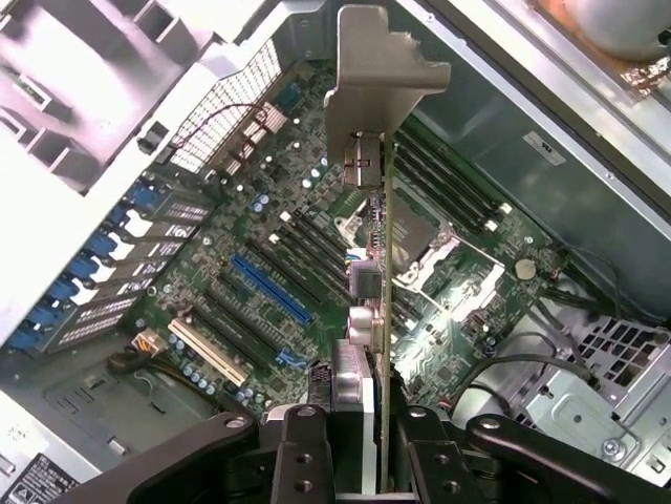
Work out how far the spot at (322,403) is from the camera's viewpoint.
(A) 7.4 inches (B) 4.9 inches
(B) 4.9 inches
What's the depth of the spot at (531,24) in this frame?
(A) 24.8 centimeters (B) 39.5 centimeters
(B) 39.5 centimeters
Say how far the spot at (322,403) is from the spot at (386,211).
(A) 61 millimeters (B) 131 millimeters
(A) 61 millimeters
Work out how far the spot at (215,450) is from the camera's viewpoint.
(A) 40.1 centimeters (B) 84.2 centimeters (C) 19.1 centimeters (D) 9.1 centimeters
(D) 9.1 centimeters
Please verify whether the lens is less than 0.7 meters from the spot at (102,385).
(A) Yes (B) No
(A) Yes
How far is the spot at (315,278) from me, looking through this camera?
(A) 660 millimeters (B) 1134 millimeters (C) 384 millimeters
(C) 384 millimeters
